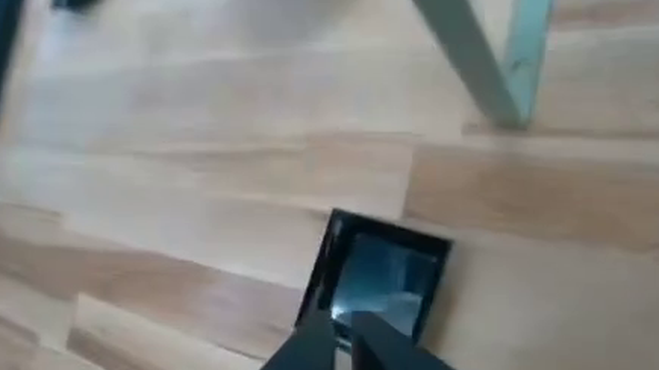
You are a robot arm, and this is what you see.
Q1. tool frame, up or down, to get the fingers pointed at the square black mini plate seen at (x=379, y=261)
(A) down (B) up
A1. A

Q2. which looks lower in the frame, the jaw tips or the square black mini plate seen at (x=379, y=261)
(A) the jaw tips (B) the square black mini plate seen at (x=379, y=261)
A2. A

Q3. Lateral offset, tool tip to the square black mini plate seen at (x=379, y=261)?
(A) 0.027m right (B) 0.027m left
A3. A

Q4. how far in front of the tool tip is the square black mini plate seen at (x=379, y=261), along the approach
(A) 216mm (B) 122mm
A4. B

